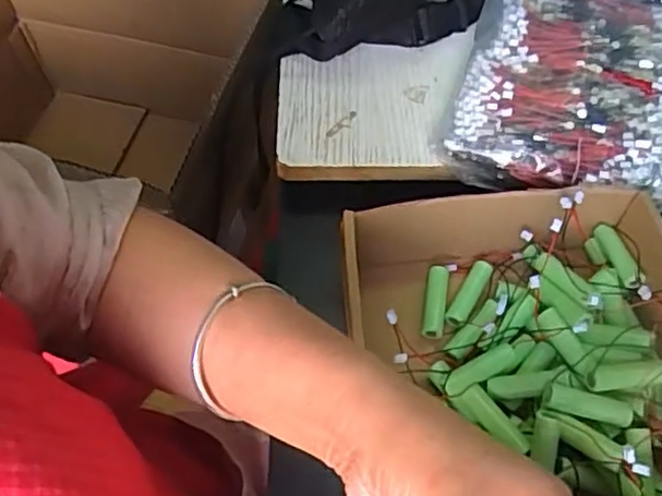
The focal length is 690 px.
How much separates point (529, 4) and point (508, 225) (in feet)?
0.574

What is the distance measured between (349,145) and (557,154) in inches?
5.77

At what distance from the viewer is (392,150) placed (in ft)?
1.608

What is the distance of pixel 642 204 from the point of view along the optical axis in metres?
0.435

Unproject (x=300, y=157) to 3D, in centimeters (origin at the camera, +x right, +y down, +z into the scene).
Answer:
(-2.1, -6.5, 49.2)

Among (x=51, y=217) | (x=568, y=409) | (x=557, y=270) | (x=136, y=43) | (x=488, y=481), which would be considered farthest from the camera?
(x=136, y=43)

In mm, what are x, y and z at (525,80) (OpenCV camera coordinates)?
(136, -118, 471)

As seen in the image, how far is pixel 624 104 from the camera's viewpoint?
1.497ft

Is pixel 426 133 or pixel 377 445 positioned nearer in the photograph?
pixel 377 445

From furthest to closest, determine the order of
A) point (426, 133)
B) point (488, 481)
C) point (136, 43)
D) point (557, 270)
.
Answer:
point (136, 43) > point (426, 133) > point (557, 270) > point (488, 481)

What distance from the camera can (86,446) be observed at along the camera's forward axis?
0.873 ft

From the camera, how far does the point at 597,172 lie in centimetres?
45.1

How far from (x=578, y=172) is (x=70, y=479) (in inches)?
13.95

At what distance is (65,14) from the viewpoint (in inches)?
33.08

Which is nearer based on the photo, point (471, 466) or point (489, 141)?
point (471, 466)

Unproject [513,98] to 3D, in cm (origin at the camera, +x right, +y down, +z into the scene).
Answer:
(12.6, -10.3, 46.5)

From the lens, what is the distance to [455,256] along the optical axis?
48.4cm

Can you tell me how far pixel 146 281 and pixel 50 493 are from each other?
0.397ft

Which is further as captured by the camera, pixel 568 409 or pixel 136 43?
pixel 136 43

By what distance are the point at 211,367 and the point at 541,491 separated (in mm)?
150

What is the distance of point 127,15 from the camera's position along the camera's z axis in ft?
2.652

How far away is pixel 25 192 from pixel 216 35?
0.521 meters

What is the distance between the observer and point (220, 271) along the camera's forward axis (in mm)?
337
